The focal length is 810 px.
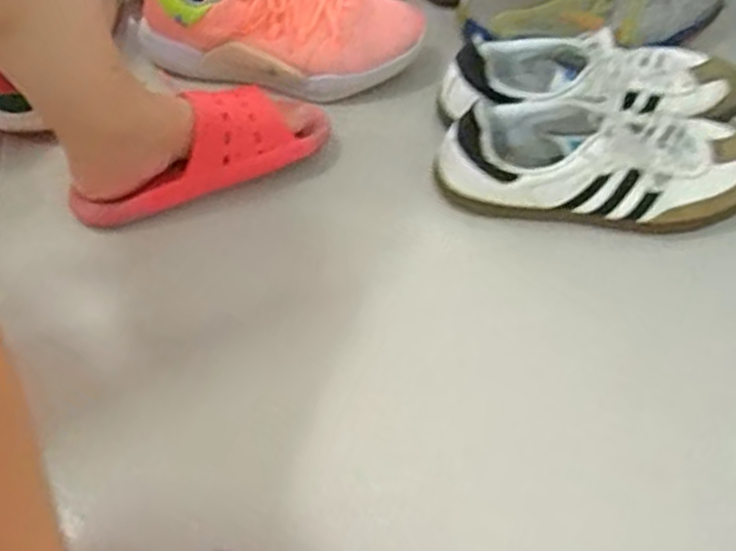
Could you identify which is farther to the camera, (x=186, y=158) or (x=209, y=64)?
(x=209, y=64)

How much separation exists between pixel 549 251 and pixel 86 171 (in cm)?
43.4

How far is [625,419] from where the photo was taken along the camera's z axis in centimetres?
70.3

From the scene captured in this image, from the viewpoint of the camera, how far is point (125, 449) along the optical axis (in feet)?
2.125

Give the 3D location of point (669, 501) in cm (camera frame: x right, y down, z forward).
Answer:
(22.4, 16.2, 67.1)

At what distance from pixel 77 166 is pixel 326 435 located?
31.7 cm

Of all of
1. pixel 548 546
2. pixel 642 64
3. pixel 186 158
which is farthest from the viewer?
pixel 642 64

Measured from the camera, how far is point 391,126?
842mm

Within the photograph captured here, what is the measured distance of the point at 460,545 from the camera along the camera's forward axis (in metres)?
0.647

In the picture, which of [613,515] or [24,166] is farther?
[24,166]

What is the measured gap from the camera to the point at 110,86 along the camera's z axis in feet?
2.021

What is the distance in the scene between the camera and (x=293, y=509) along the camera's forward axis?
0.648 m

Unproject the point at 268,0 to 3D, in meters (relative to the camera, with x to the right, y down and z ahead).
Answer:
(-0.101, -0.279, 0.781)

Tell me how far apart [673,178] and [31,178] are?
607mm

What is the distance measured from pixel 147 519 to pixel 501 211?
40.2 cm

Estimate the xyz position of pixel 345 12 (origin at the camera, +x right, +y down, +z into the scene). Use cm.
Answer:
(-2.3, -27.6, 81.5)

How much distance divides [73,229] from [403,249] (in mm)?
312

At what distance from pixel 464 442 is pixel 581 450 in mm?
91

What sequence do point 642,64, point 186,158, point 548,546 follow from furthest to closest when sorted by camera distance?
point 642,64 > point 186,158 > point 548,546

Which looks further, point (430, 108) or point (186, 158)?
point (430, 108)

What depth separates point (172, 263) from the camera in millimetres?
757

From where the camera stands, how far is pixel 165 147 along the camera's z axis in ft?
2.361

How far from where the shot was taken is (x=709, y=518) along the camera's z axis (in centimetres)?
66.3
